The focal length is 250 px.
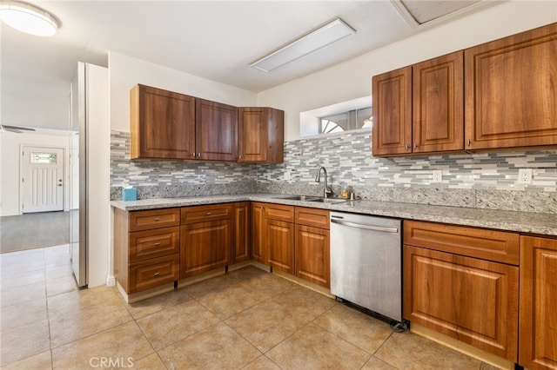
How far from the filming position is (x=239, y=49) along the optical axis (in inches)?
104

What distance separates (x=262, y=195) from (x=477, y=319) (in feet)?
7.94

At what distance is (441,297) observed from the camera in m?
1.66

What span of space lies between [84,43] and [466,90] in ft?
11.4

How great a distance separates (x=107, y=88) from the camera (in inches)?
107

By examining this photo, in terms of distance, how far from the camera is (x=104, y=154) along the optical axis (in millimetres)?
2699

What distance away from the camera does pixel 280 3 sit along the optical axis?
1.92 m

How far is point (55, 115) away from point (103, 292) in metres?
4.57

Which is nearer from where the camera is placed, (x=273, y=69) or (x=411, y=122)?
(x=411, y=122)

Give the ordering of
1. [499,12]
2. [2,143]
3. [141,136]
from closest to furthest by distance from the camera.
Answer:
[499,12] → [141,136] → [2,143]

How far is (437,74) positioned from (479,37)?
0.52 metres

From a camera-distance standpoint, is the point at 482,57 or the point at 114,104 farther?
the point at 114,104

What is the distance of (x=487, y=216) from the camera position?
1.61 metres

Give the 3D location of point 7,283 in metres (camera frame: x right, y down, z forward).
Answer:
(-2.98, 1.09, 2.73)

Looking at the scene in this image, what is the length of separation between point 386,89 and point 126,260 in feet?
9.27

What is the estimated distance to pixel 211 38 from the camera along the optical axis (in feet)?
7.93

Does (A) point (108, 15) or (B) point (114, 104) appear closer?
(A) point (108, 15)

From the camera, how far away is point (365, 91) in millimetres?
2742

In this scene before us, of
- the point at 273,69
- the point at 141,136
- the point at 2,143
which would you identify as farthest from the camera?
the point at 2,143

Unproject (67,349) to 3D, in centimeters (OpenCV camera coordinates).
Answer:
(-142, 111, 167)

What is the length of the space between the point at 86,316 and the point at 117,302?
267mm

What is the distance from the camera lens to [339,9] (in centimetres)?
199

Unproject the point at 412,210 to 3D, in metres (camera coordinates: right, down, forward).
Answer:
(1.01, 0.19, 1.88)
